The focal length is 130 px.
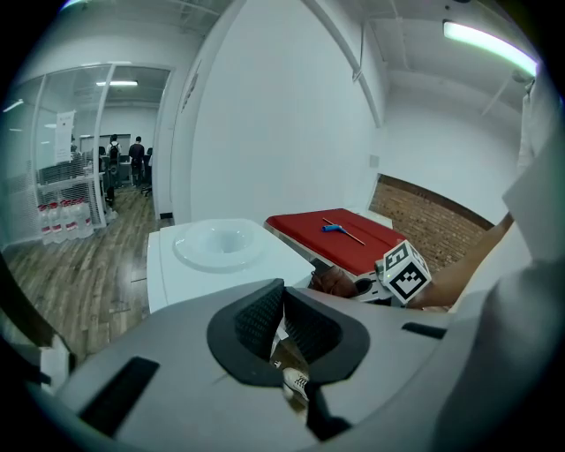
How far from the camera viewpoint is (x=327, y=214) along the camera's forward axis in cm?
109.3

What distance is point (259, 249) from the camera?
10.44 inches

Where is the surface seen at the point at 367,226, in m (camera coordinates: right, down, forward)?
(0.717, 0.030, 1.018)

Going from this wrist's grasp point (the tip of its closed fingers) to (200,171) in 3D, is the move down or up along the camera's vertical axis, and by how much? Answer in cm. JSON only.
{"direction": "up", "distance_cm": 23.3}

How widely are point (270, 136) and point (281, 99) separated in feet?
0.623

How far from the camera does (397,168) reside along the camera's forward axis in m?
1.584

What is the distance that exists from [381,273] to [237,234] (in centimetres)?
32.2

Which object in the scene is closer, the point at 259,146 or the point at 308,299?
the point at 308,299

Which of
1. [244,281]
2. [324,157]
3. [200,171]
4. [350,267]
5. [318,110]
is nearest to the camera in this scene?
[244,281]

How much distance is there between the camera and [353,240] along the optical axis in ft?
2.273

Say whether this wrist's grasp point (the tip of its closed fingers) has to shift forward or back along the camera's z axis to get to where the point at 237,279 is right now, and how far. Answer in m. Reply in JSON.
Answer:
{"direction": "forward", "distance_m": 0.081}

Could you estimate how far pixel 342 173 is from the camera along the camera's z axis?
1185 millimetres

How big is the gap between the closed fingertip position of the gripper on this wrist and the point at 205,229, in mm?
248

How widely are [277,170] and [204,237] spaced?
1.680ft

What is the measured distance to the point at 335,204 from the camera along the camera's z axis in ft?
4.419

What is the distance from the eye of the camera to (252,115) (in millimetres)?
436

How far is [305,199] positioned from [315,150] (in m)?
0.334

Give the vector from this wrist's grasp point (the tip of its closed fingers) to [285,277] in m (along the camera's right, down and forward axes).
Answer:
(-0.003, 0.043, 0.113)

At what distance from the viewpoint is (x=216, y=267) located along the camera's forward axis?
0.189 meters

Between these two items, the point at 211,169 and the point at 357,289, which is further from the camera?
the point at 211,169

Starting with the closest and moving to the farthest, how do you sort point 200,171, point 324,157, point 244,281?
point 244,281
point 200,171
point 324,157

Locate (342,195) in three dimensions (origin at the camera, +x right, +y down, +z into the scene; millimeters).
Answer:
(671, -307, 1404)

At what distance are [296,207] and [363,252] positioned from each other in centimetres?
49.5

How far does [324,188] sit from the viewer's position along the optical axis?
3.461 feet

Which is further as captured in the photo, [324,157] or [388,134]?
[388,134]

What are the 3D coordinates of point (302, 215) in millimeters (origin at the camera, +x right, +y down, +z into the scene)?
(131, -48, 895)

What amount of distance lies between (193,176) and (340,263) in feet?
2.117
